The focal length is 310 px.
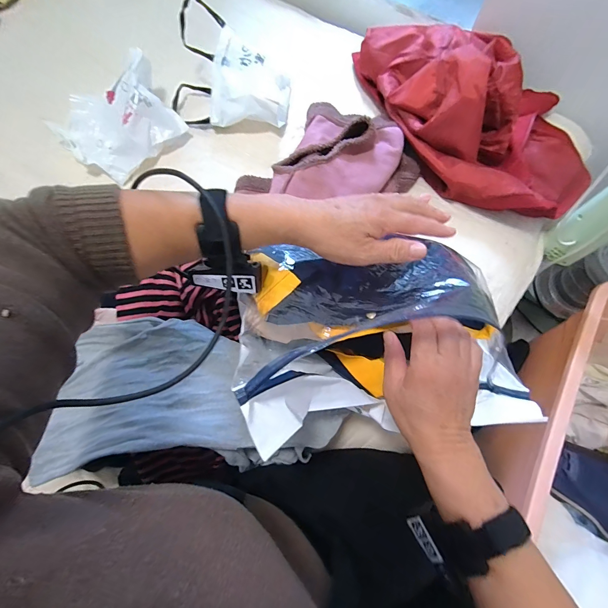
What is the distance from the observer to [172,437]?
35.6 centimetres

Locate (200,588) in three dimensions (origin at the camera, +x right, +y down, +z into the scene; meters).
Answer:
(-0.060, 0.165, 0.180)

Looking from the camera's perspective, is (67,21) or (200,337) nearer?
(200,337)

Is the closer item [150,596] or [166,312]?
[150,596]

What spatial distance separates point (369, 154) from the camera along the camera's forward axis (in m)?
0.646

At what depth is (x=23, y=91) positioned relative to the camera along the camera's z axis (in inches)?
41.96

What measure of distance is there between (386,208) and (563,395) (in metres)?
0.634

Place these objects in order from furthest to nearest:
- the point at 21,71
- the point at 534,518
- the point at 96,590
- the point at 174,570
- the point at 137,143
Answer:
the point at 21,71, the point at 137,143, the point at 534,518, the point at 174,570, the point at 96,590

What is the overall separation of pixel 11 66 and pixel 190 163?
849 millimetres

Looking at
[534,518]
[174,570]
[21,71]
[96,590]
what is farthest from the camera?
[21,71]

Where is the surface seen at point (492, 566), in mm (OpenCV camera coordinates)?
(145, 202, 240)

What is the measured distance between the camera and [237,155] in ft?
2.507

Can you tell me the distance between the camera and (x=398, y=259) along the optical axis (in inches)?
11.90

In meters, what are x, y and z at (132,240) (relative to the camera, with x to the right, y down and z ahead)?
(-0.135, -0.050, 0.245)

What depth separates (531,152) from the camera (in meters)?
0.708

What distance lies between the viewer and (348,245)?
288 millimetres

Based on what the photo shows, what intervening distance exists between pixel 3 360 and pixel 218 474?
0.372m

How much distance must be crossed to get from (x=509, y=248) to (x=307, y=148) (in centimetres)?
46.6

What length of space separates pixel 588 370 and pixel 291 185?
0.918 m

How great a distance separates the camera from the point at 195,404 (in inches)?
15.37

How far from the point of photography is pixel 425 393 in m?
0.295

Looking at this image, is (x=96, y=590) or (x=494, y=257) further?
(x=494, y=257)

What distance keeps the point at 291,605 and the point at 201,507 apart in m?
0.086
